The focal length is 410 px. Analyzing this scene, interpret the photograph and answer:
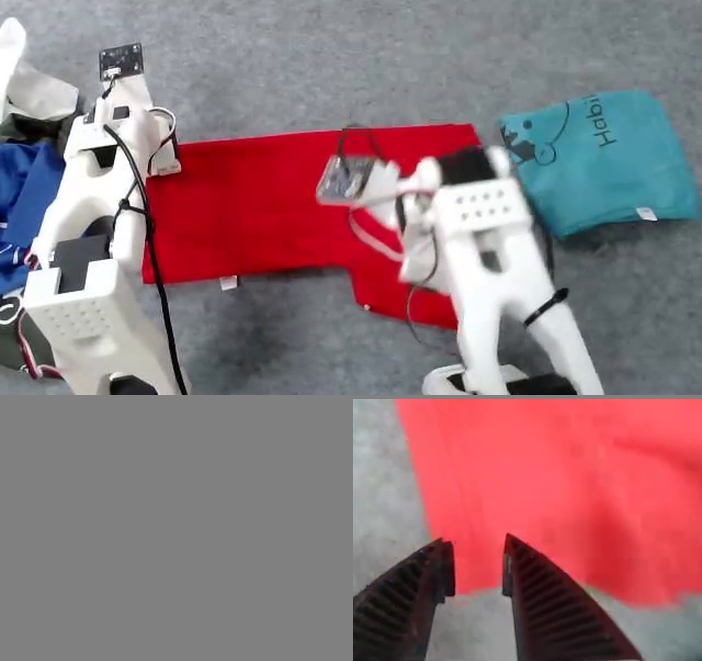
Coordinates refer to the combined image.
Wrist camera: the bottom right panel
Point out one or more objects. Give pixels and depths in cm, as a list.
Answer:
- red shirt (582,447): 16.7 cm

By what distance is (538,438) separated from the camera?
0.165 m

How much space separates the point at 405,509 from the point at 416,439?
0.036 metres

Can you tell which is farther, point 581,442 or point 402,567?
point 581,442

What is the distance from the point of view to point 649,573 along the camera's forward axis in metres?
0.192

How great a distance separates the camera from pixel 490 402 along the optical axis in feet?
0.515

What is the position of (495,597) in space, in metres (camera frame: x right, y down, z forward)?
(-0.016, 0.034, 0.213)

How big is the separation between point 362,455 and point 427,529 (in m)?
0.045

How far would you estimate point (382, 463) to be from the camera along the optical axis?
0.170 meters

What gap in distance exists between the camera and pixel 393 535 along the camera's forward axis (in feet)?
0.625

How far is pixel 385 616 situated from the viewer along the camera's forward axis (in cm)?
9.4

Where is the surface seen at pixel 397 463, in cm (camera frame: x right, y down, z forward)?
(-5.6, -2.8, 17.0)

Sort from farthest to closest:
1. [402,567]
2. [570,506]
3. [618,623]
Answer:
[618,623], [570,506], [402,567]

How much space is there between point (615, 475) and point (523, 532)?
4.7 cm

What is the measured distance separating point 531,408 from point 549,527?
5.5 centimetres

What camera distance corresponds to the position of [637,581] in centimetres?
19.4

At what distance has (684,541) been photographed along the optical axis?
190 millimetres
